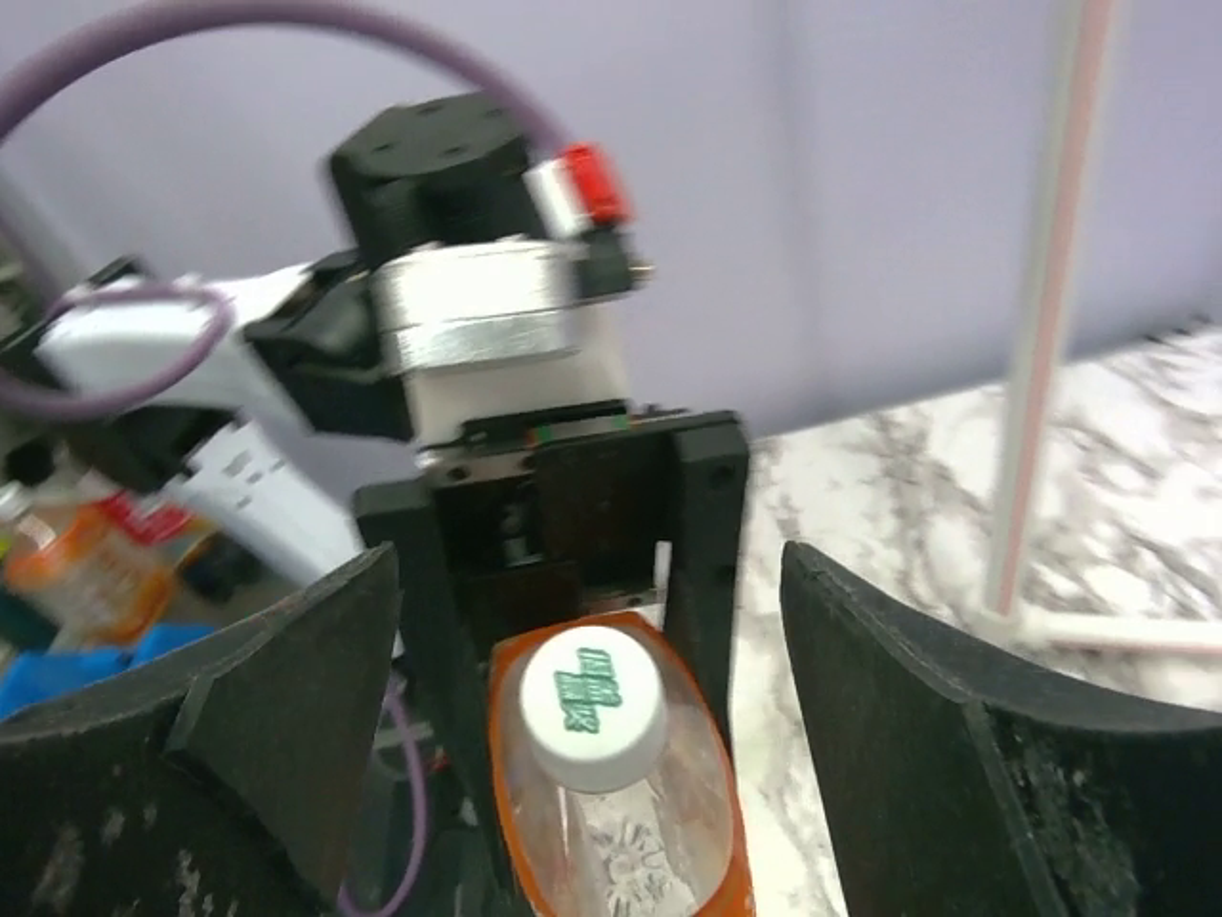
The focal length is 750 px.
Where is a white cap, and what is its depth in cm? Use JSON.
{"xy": [592, 698], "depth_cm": 15.7}
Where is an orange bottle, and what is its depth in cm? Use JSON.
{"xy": [104, 587], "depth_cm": 77.7}
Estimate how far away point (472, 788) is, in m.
0.209
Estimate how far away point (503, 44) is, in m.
0.558
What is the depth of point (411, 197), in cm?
22.0
